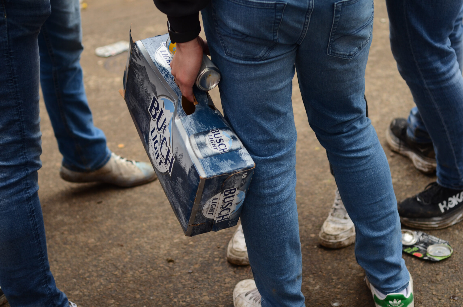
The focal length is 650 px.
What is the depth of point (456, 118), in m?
1.678
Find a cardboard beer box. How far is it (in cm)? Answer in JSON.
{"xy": [185, 142], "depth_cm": 129.9}
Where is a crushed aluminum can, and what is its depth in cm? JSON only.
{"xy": [425, 246], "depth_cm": 175.2}
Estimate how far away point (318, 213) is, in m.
1.943
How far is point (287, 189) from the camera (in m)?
1.369
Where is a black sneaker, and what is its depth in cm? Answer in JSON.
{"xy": [411, 146], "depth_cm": 210.1}
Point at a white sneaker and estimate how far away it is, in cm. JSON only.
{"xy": [115, 173], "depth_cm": 212.7}
